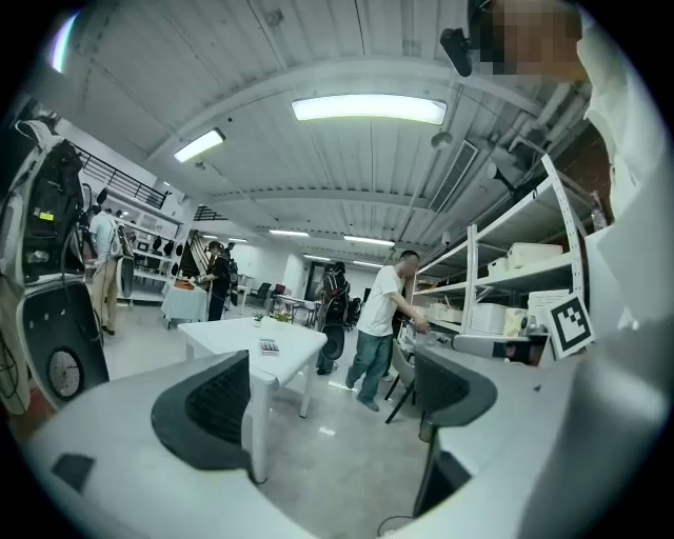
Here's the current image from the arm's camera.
Quick sanity check: pixel (364, 213) more than 2 metres out from the camera?
A. No B. Yes
B.
Tell me how far into the scene pixel (376, 135) sits, measured from the camera.
A. 4.57 metres B. 2.58 metres C. 1.46 metres
C.
Please report the distance between the lens and pixel (457, 228).
A. 5.50 metres B. 20.94 metres C. 2.82 metres D. 10.73 metres
C.
I want to know how far pixel (363, 336) is from pixel (282, 247).
A. 4.47 metres B. 2.70 metres
A.
how much further back is pixel (356, 268) compared to pixel (363, 336)
A. 7.64 metres B. 4.10 metres C. 1.18 metres D. 2.20 metres
B.
More than 7 metres between the camera and pixel (282, 247)?
A. No B. Yes
A.
What distance separates pixel (252, 205) from the camera?
A. 6.04 metres B. 3.78 metres
B.
